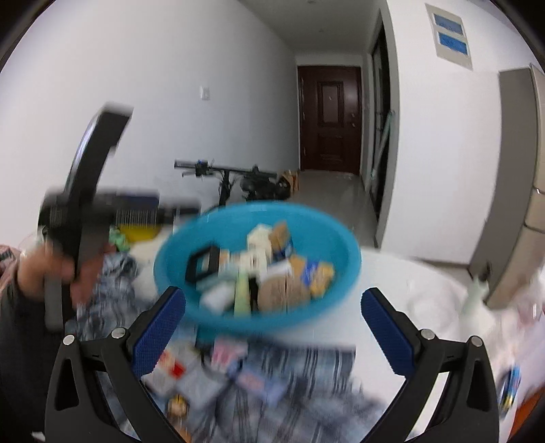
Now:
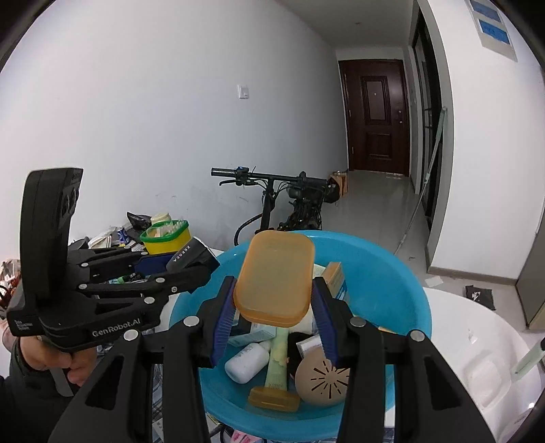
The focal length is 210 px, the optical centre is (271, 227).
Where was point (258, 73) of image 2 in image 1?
[220, 75]
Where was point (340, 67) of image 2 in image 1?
[298, 72]
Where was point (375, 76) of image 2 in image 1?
[331, 81]
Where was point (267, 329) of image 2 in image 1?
[232, 268]
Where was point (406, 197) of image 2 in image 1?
[355, 194]
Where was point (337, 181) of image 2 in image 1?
[288, 180]
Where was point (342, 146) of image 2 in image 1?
[295, 147]
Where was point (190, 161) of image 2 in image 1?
[154, 155]
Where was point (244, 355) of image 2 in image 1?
[214, 291]
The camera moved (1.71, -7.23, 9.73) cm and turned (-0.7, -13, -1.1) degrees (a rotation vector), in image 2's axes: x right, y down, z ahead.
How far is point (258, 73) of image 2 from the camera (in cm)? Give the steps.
Match in image 1: (220, 75)
Lens distortion: too large to triangulate
Depth ≈ 118.1 cm
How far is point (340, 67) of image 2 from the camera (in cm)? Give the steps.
Match in image 1: (298, 72)
Lens distortion: too large to triangulate
Depth ≈ 286.6 cm
